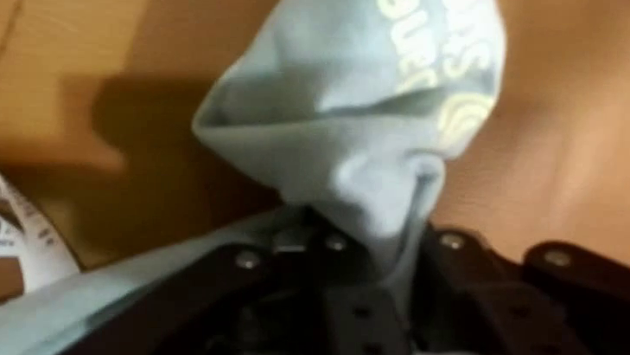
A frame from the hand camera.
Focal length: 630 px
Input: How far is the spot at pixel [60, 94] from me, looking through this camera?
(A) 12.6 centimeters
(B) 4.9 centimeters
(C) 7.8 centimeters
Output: A
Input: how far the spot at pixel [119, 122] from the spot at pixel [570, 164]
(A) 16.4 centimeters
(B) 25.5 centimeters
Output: A
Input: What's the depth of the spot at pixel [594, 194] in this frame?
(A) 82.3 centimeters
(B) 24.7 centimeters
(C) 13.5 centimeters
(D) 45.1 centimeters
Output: B
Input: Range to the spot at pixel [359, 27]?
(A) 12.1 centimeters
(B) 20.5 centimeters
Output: A
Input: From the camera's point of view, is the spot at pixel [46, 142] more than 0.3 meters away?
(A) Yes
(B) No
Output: B
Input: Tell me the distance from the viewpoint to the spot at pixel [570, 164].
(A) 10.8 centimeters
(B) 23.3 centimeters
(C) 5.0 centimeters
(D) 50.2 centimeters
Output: B
